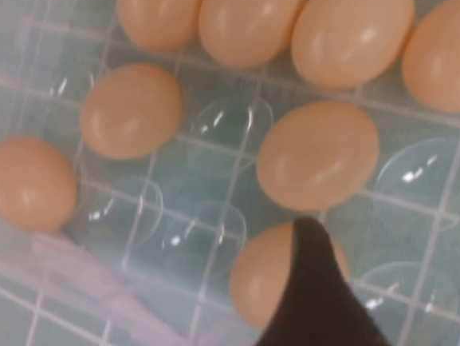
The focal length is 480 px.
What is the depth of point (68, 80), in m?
0.287
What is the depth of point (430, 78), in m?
0.183
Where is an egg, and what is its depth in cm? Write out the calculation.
Pixel: (262, 282)
Opposite edges: (242, 318), (281, 224)
Size in pixels = √((281 - 242)² + (318 - 224)²) = 102 px
Physical size ≈ 4.3 cm
Distance = focal length × physical size / size in pixels = 480 × 4.3 / 102 = 20.2 cm
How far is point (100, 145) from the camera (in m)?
0.217
